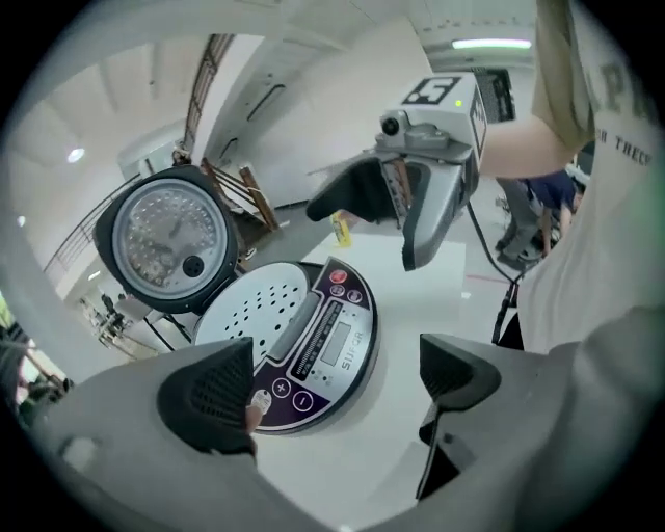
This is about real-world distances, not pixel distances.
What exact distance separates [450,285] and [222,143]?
17.199 feet

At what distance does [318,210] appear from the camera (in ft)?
0.548

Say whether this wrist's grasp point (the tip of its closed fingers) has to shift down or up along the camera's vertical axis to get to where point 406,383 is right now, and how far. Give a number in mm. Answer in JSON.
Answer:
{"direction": "down", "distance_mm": 167}

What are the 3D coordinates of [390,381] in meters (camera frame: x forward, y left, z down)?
(0.238, -0.102, 0.222)

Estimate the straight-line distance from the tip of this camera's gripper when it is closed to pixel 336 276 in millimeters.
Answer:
83

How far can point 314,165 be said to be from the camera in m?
2.949

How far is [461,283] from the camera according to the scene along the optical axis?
0.341 m

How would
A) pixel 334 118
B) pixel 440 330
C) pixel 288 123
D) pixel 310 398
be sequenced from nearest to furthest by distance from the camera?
pixel 310 398 < pixel 440 330 < pixel 334 118 < pixel 288 123

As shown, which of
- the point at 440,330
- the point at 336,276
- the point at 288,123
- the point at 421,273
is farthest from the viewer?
the point at 288,123

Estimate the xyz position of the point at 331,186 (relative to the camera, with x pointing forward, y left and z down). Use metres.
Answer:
(0.162, 0.003, -0.082)

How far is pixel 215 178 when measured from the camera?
10.531 feet

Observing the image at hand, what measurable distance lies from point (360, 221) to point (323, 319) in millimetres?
2015

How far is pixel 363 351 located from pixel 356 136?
2915mm

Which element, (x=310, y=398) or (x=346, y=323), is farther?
(x=346, y=323)

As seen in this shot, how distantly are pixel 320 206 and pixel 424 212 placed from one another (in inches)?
4.15

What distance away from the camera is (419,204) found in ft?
0.353

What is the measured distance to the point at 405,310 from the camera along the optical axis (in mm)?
348

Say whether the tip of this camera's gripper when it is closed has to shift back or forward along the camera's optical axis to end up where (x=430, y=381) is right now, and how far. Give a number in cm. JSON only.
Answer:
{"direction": "back", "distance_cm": 4.3}

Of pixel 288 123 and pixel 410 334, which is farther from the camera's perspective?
pixel 288 123

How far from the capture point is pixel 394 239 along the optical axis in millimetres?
587

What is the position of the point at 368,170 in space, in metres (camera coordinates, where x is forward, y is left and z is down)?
(0.162, -0.038, -0.104)

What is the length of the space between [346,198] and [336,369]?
0.173m

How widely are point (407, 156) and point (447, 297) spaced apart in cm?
34.2

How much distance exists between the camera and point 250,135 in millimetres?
3141

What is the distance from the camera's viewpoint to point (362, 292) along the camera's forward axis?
0.545ft

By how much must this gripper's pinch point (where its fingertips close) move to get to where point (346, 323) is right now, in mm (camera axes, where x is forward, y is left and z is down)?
(28, -3, 4)

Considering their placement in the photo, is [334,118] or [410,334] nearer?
[410,334]
